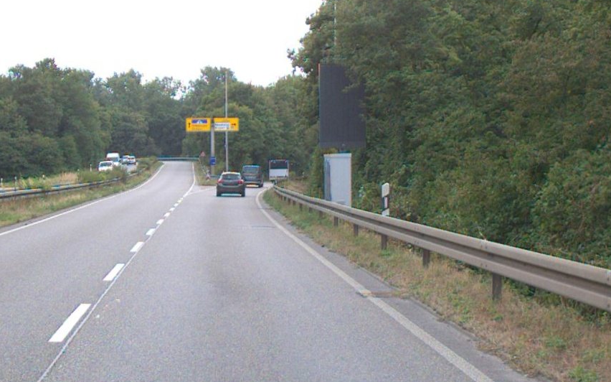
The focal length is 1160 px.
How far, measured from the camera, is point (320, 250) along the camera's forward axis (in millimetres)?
22724

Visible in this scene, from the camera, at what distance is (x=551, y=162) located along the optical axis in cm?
2489

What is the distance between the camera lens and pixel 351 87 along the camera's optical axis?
3931 cm

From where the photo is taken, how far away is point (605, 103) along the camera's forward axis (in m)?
24.4

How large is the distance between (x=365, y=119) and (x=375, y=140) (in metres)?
6.97

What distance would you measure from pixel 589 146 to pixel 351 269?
8.22 meters

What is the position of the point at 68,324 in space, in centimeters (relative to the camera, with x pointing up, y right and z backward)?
(-125, -234, -1133)

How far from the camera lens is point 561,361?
903cm

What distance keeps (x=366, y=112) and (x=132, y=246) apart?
68.2 feet

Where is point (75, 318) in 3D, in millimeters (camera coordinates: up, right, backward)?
(-1244, -2350, -11740)

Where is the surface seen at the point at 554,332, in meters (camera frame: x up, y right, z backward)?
(-1.16, 2.13, -10.12)

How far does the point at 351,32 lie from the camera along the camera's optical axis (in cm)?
3865

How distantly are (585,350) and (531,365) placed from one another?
0.43 meters

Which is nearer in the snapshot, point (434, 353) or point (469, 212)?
point (434, 353)

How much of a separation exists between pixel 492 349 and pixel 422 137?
2427cm

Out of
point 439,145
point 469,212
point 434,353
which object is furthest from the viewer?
point 439,145

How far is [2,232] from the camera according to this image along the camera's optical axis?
1084 inches

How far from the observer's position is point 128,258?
783 inches

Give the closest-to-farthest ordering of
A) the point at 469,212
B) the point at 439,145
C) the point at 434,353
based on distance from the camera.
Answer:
the point at 434,353
the point at 469,212
the point at 439,145

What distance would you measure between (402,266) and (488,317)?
5.79 meters

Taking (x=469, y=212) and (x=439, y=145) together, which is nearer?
(x=469, y=212)

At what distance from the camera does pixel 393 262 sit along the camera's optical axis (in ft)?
58.6
